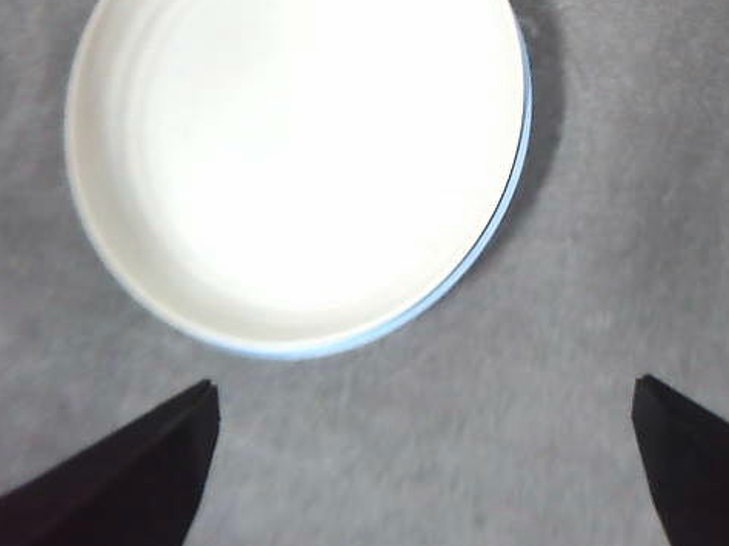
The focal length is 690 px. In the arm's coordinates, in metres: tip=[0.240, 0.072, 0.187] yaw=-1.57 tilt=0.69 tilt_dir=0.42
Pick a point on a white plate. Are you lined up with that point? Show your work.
White plate: at (292, 116)
Where the gripper would land if lowered straight down: (558, 408)
Error right in the picture ≈ -0.113 m
Error up in the picture ≈ 0.129 m
Picture right, in the arm's axes = (cos(yaw), sin(yaw)) = (cos(-1.57), sin(-1.57)) = (0.001, -1.000)
Picture up, in the arm's axes = (-sin(yaw), cos(yaw)) = (1.000, 0.001)
Move = error right * picture right + error up * picture up = -0.113 * (0.001, -1.000) + 0.129 * (1.000, 0.001) = (0.129, 0.113) m
New position = tip + move = (0.240, 0.072) + (0.129, 0.113) = (0.369, 0.185) m
Length of the move = sqrt(0.129^2 + 0.113^2) = 0.171 m
Lined up (within 0.02 m)? 0.171 >= 0.02, so no
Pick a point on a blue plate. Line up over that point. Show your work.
Blue plate: at (512, 185)
Where the gripper would land if lowered straight down: (558, 408)
Error right in the picture ≈ -0.010 m
Error up in the picture ≈ 0.084 m
Picture right, in the arm's axes = (cos(yaw), sin(yaw)) = (cos(-1.57), sin(-1.57)) = (0.001, -1.000)
Picture up, in the arm's axes = (-sin(yaw), cos(yaw)) = (1.000, 0.001)
Move = error right * picture right + error up * picture up = -0.010 * (0.001, -1.000) + 0.084 * (1.000, 0.001) = (0.084, 0.010) m
New position = tip + move = (0.240, 0.072) + (0.084, 0.010) = (0.324, 0.082) m
Length of the move = sqrt(0.084^2 + 0.010^2) = 0.085 m
Lined up to begin with (within 0.02 m)? 0.085 >= 0.02, so no
